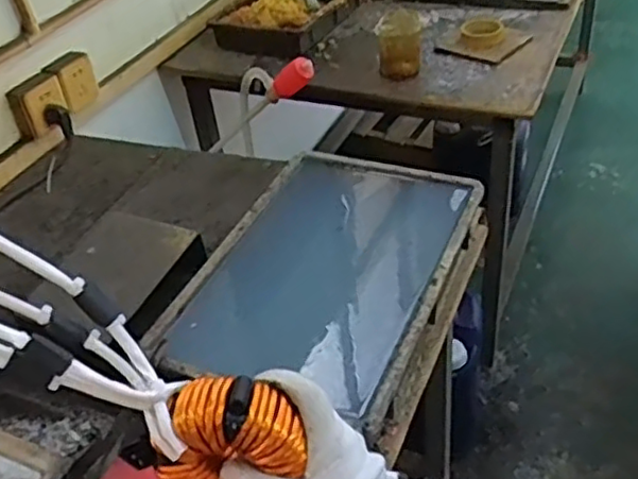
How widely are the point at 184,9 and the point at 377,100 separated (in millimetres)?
560

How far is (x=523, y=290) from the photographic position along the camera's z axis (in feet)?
6.37

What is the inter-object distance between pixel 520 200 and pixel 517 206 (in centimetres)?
2.6

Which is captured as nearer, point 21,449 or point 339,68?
point 21,449

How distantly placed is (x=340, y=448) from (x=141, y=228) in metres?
0.53

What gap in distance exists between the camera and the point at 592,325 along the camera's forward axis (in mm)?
1811

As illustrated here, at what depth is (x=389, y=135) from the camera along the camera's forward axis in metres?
2.48

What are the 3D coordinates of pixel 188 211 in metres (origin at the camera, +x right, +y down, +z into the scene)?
(-0.209, -0.044, 1.116)

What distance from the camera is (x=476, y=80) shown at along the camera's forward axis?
1.38 m

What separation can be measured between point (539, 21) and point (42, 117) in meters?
1.07

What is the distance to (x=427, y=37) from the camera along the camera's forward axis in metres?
1.55

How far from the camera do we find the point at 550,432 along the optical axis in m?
1.60

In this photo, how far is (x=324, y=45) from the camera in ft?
5.13

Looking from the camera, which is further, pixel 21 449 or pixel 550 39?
pixel 550 39

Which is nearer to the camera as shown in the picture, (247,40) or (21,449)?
(21,449)

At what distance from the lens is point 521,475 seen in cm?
149.8

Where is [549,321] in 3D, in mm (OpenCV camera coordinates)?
(590, 209, 1778)

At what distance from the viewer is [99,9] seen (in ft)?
4.42

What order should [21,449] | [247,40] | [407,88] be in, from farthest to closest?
[247,40] → [407,88] → [21,449]

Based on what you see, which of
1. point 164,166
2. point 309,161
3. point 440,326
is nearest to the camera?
point 440,326

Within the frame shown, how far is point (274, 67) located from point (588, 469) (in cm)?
110.1

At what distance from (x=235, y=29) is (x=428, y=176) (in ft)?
2.56

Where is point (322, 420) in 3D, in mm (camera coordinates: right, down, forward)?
(2, 129, 500)
